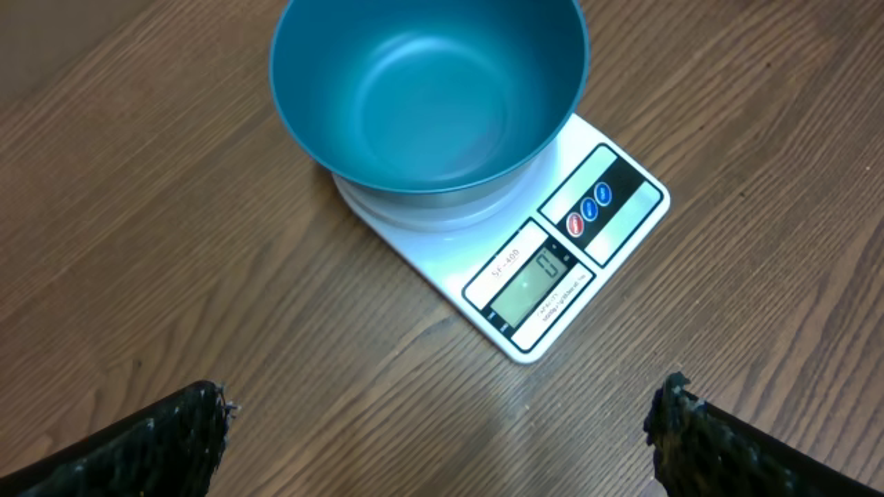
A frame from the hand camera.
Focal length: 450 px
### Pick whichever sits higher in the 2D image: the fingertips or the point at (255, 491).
The fingertips.

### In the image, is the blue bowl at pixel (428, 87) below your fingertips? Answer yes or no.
No.

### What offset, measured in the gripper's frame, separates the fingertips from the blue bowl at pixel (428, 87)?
10 mm to the left, 38 mm up, 245 mm forward.

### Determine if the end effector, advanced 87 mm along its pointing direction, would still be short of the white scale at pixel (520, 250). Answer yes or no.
Yes.

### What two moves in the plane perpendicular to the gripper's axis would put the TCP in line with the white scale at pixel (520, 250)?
48 mm to the right, 52 mm down.

